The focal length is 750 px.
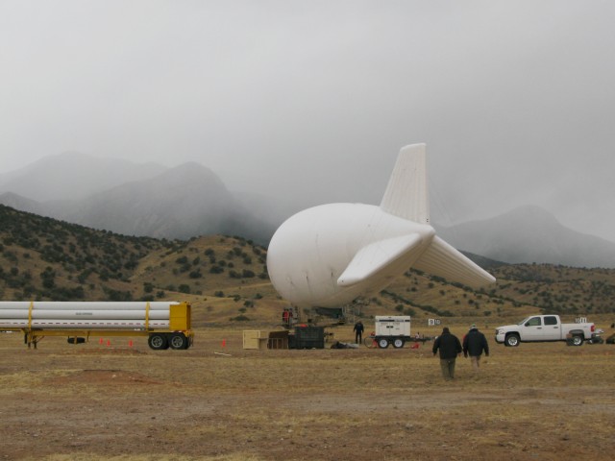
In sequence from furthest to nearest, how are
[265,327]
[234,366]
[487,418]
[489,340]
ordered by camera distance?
[265,327]
[489,340]
[234,366]
[487,418]

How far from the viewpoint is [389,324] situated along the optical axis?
42.4m

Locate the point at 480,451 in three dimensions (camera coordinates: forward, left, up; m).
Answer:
(12.29, -2.85, -3.63)

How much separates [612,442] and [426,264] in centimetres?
2731

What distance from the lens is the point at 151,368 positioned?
2850 cm

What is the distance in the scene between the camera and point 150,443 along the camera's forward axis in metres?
13.3

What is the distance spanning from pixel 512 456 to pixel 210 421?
6.44m

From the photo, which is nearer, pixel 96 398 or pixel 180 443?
pixel 180 443

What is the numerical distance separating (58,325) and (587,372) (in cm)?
2962

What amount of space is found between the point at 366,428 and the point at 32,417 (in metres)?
7.46

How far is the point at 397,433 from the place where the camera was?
45.4 ft

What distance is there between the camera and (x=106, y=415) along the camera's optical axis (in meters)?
16.6

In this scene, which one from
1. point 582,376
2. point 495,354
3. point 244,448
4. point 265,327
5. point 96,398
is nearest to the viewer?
point 244,448

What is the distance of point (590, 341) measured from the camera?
42.8 metres

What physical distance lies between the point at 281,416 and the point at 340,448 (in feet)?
11.9

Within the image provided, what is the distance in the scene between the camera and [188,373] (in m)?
26.6

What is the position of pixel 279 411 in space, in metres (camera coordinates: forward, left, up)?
(16.91, 0.64, -4.09)

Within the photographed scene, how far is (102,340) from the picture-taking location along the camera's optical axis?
54.1 m

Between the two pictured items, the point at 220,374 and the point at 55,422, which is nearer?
the point at 55,422

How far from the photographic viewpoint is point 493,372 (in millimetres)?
25406

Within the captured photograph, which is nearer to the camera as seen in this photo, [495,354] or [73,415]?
[73,415]

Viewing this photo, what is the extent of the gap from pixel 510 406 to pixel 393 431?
4371 millimetres

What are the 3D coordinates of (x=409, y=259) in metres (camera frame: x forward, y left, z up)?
(38.12, -5.21, -1.49)
